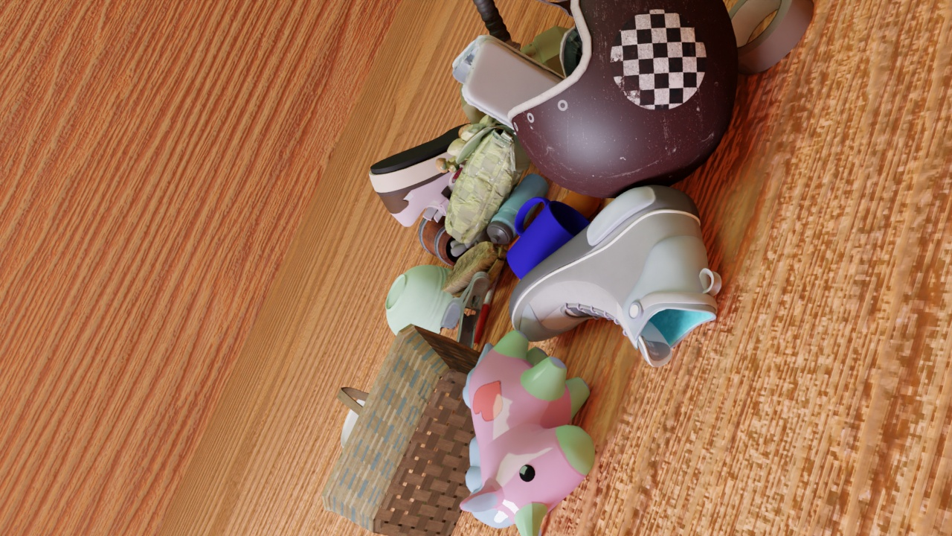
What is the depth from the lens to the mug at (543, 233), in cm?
82.3
